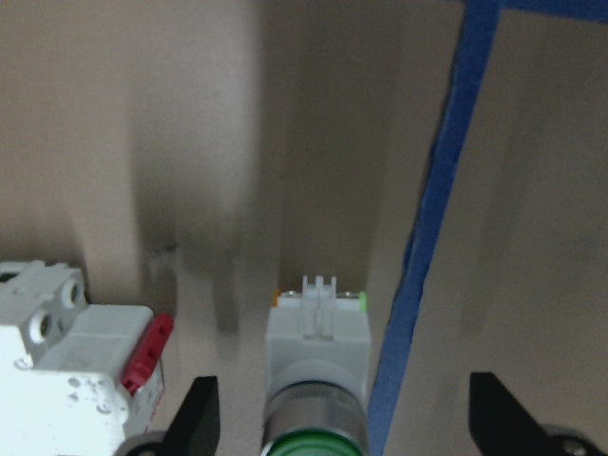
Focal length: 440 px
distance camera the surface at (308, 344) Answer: around 12.2 cm
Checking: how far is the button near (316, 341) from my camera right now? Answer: around 12.3 cm
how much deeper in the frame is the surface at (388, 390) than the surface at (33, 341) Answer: around 4.5 cm
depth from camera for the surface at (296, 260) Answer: around 15.1 cm
